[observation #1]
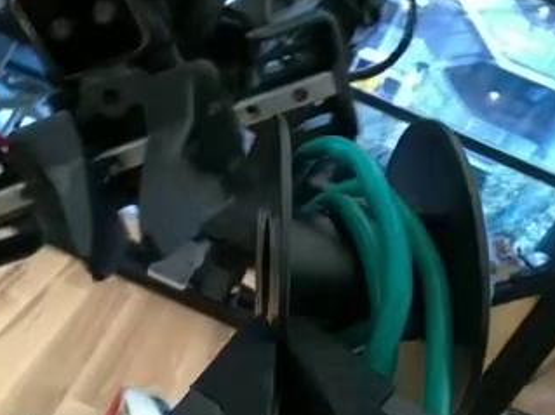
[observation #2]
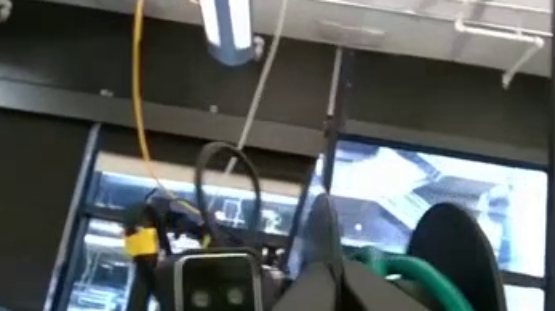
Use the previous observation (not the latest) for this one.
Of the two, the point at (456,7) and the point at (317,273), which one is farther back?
point at (456,7)
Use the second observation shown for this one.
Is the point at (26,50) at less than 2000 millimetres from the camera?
no
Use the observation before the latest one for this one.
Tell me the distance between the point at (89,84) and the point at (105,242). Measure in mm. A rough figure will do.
76
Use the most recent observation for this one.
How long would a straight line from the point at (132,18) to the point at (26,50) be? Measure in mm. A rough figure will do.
749
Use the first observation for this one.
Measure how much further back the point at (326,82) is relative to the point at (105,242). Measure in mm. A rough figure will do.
44
